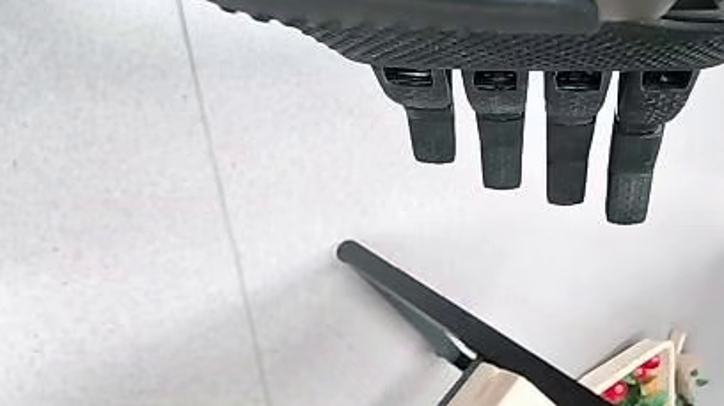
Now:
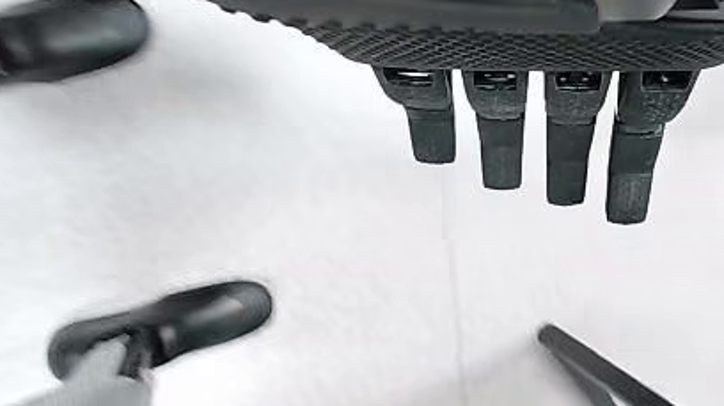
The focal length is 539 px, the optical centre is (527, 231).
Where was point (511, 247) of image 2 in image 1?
[292, 156]
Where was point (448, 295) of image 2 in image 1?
[215, 210]
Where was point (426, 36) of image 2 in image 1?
on the gripper
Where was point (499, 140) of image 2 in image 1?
on the gripper
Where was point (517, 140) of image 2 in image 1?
on the gripper
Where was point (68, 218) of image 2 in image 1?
out of view
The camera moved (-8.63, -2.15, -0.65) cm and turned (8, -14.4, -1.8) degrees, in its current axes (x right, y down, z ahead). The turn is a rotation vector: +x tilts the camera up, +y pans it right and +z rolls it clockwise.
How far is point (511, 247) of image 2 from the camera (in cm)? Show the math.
Same point in image 1: (292, 156)
Lens distortion: small
With the camera's turn undone = (292, 156) rotated by (-8, 14.4, 1.8) degrees = (443, 230)
Disparity in x = 443 − 511 = -68 px
Pixels from centre = 443 − 527 = -84 px
Depth = (focal length × move right − pixels from centre × move ahead) / disparity = (539 × (-8.63) − (-84) × (-0.65)) / (-68) = (-4651.57 − 54.6) / (-68) = -4706.17 / (-68) = 69.2 cm
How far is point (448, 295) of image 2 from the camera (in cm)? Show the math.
Same point in image 1: (215, 210)
Lens distortion: small
With the camera's turn undone = (215, 210) rotated by (-8, 14.4, 1.8) degrees = (375, 277)
Disparity in x = 375 − 448 = -73 px
Pixels from centre = 375 − 527 = -152 px
Depth = (focal length × move right − pixels from centre × move ahead) / disparity = (539 × (-8.63) − (-152) × (-0.65)) / (-73) = (-4651.57 − 98.8) / (-73) = -4750.37 / (-73) = 65.1 cm
